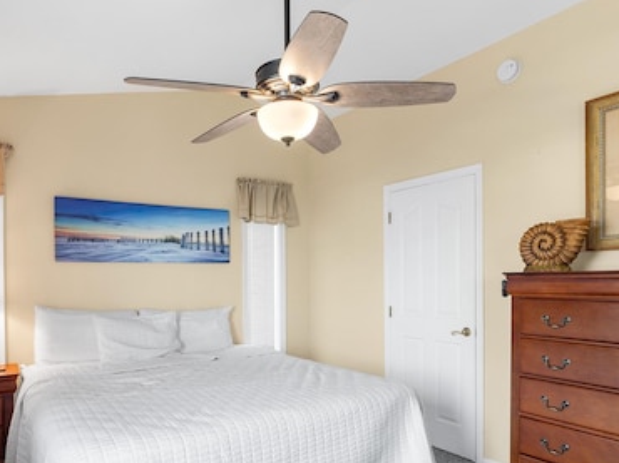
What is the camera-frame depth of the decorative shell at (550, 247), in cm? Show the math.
Edges: (518, 244), (585, 244)
True span across the view: about 34.4 cm
Span in pixels = 585 - 518 = 67 px
Focal length: about 470 px
Distance = focal length * true span / span in pixels = 470 * 34.4 / 67 = 241.3 cm
